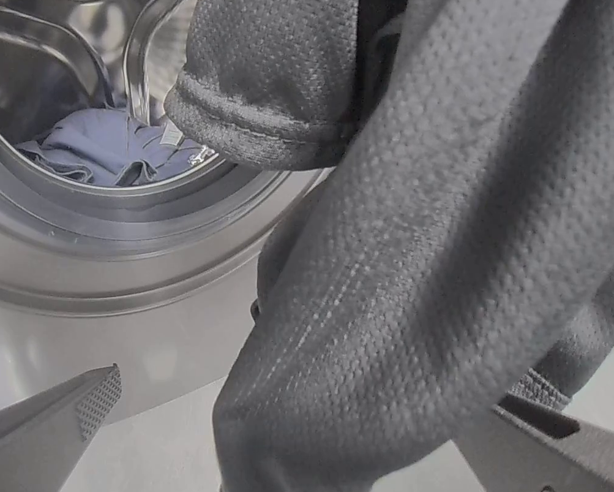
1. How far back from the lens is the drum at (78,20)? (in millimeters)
Approximately 286 mm.
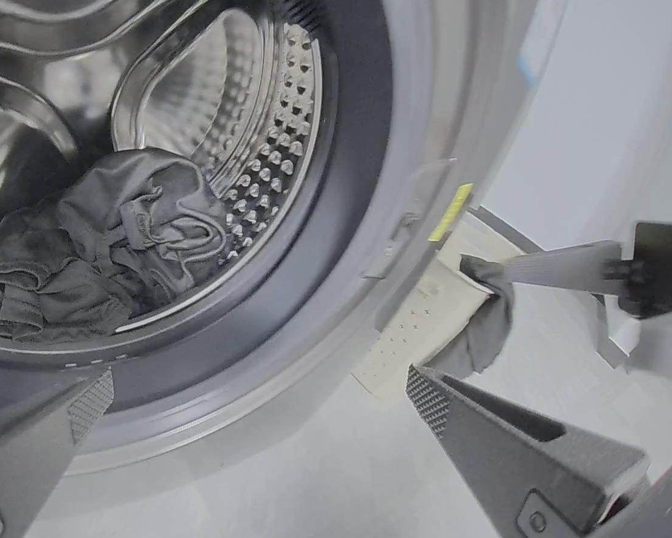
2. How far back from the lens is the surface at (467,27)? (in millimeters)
Approximately 137 mm.
